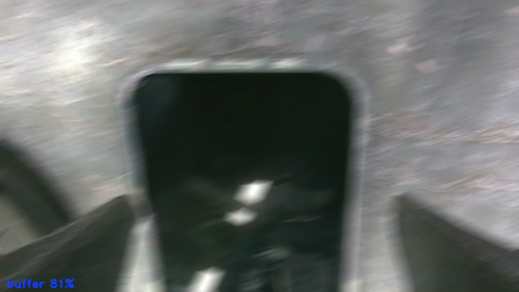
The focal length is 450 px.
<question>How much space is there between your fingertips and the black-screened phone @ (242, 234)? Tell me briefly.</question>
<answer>The straight-line distance between the gripper tips and the black-screened phone @ (242, 234) is 1.9 centimetres.</answer>
